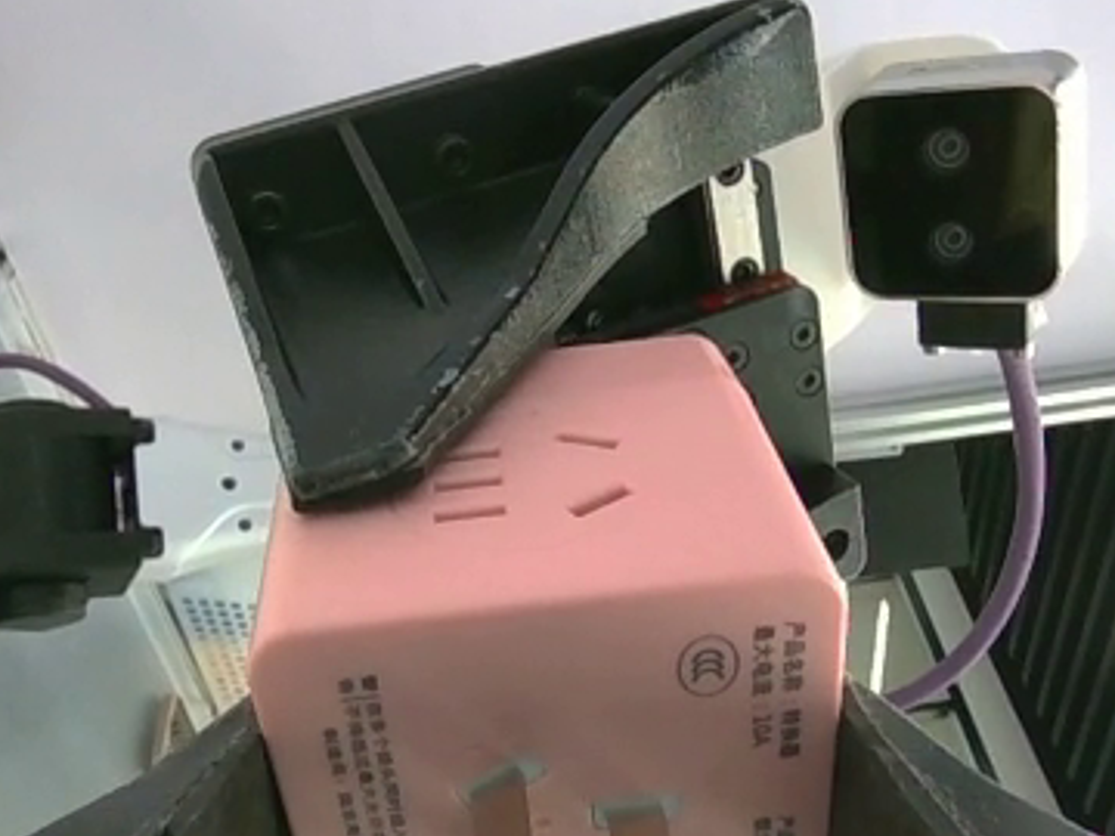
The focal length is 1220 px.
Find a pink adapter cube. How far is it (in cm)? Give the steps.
Pixel: (549, 673)
Endpoints: (258, 717), (843, 628)
Size in pixels = √((843 − 258)² + (717 − 628)²) = 592 px
Real size ≈ 5.9 cm
Distance = focal length × real size ÷ size in pixels = 1220 × 5.9 ÷ 592 = 12.2 cm
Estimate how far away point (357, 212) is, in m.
0.19
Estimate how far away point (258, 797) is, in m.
0.12
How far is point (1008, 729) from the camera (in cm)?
428.7
